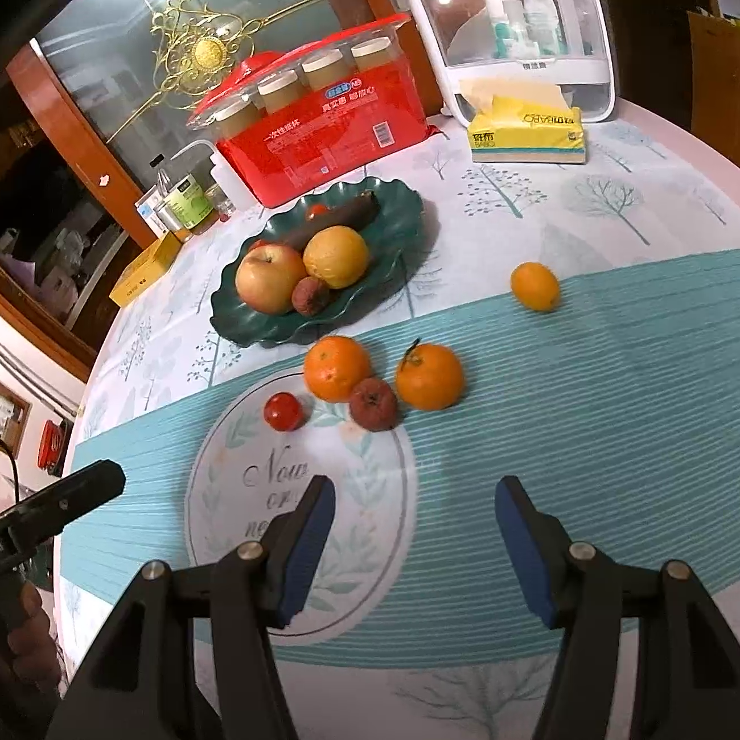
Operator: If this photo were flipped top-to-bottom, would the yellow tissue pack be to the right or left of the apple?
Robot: right
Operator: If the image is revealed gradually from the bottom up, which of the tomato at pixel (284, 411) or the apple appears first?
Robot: the tomato
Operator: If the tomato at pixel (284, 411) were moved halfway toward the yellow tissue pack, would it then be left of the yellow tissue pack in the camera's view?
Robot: yes
